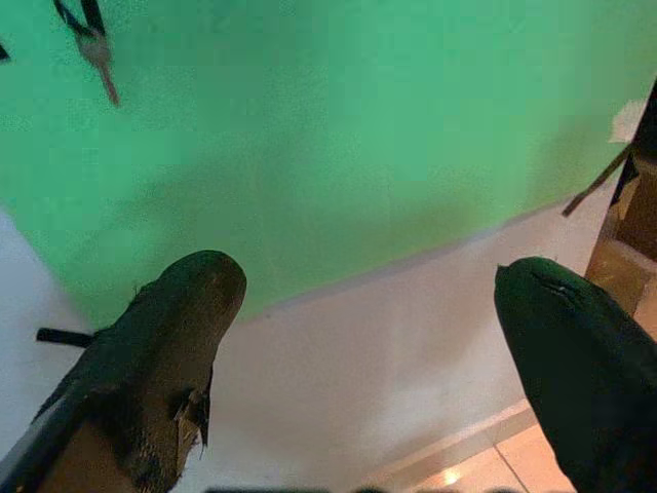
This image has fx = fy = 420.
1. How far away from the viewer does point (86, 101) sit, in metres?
around 0.269 metres
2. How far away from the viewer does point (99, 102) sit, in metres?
around 0.272 metres
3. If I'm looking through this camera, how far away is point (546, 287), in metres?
around 0.082 metres
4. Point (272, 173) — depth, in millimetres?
around 349 millimetres
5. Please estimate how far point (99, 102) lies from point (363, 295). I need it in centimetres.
around 31.9 centimetres
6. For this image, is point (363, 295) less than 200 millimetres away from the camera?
no
